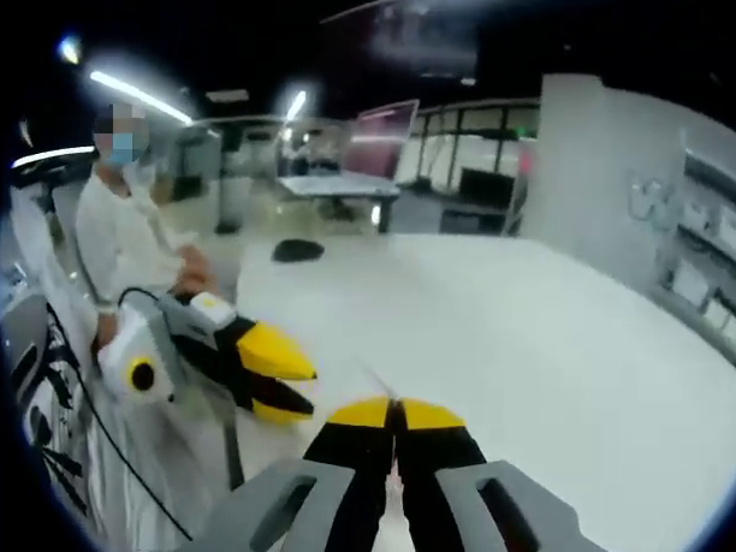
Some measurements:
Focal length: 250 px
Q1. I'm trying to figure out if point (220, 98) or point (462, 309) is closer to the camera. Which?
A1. point (462, 309)

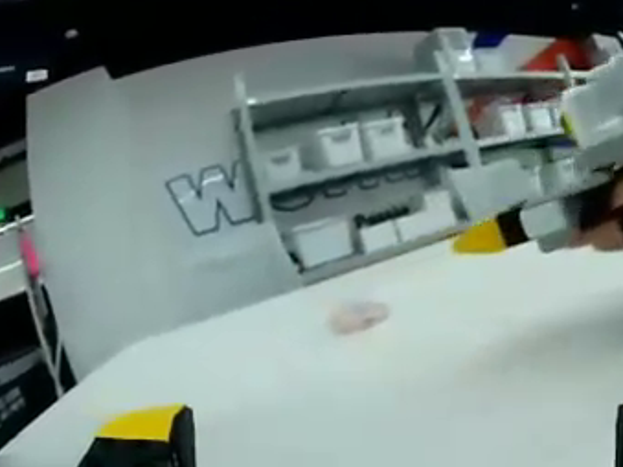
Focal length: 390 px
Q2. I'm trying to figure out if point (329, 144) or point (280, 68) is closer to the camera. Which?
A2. point (329, 144)

